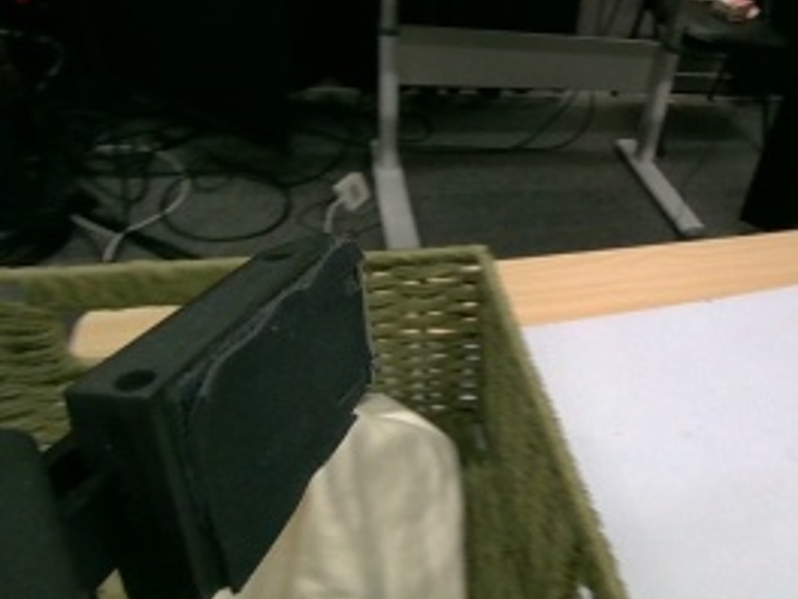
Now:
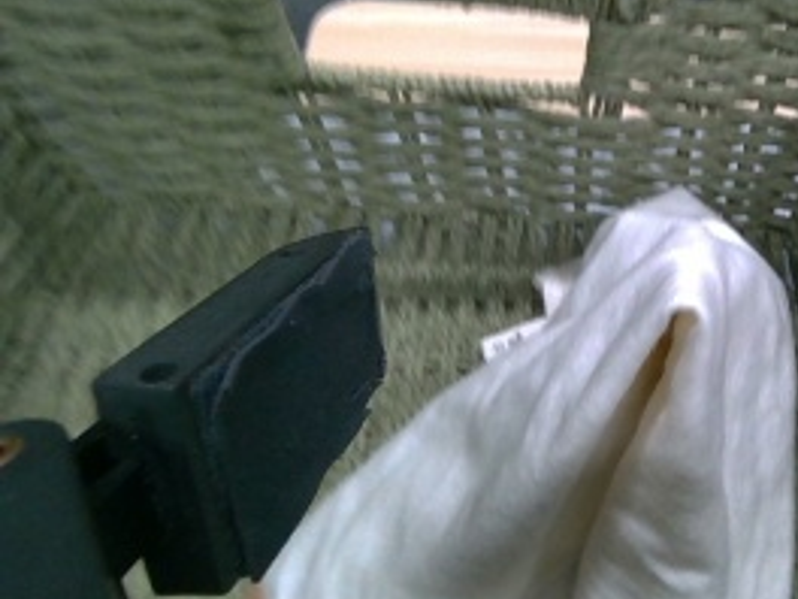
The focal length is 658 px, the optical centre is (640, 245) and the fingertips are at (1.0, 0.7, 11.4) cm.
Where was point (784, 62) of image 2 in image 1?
[422, 302]
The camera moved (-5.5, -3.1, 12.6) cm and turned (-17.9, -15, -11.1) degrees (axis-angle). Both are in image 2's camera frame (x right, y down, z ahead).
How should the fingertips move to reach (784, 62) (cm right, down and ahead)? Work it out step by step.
Same point in image 1: (422, 302)
Lens distortion: small
Without the rotation = (422, 302) rotated by (17.9, 15, 11.1) degrees = (612, 70)
Disparity in x = 612 - 784 = -172 px
Pixels from centre = 612 - 640 = -28 px
Depth = (focal length × move right - pixels from centre × move ahead) / disparity = (658 × (-5.5) - (-28) × 12.6) / (-172) = (-3619 - (-352.8)) / (-172) = -3266.2 / (-172) = 19.0 cm
Right of the camera = (x - centre x) × depth / focal length = (784 - 640) × 19.0 / 658 = 4.2 cm
Down from the camera = (y - centre y) × depth / focal length = (62 - 245) × 19.0 / 658 = -5.3 cm
Offset = (right, down, depth) - fingertips = (4.2, -5.3, 19.0) - (1.0, 0.7, 11.4) = (3.2, -6.0, 7.6) cm
Between the fingers? no
